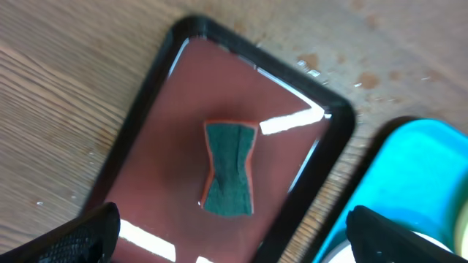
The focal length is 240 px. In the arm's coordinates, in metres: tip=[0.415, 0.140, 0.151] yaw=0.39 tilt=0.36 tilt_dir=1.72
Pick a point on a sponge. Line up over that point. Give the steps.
Sponge: at (230, 169)
Going straight down, the gripper lands at: (221, 153)
Offset right in the picture ≈ 0.009 m
Offset up in the picture ≈ -0.015 m
Picture right, in the arm's axes = (cos(yaw), sin(yaw)) = (cos(0.39), sin(0.39)) = (0.925, 0.380)
Picture up, in the arm's axes = (-sin(yaw), cos(yaw)) = (-0.380, 0.925)
Move = offset right × picture right + offset up × picture up = 0.009 × (0.925, 0.380) + (-0.015) × (-0.380, 0.925) = (0.014, -0.010) m
Target = tip + move = (0.415, 0.140) + (0.014, -0.010) = (0.429, 0.130) m
Distance to move = √(0.014² + (-0.010)²) = 0.017 m
Already lined up (within 0.02 m)? 0.017 < 0.02, so yes
